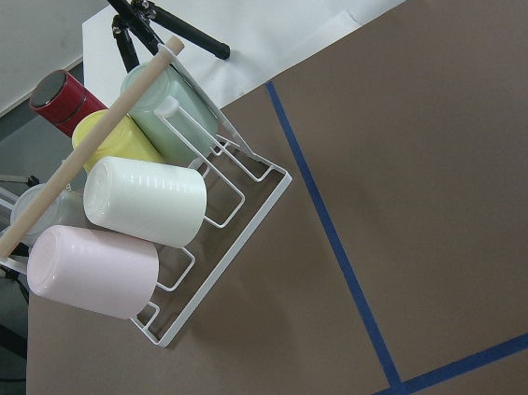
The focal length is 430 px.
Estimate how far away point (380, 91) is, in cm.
47.8
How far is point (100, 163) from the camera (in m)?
0.35
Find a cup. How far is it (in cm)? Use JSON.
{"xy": [154, 203], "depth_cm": 36.1}
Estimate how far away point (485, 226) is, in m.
0.37
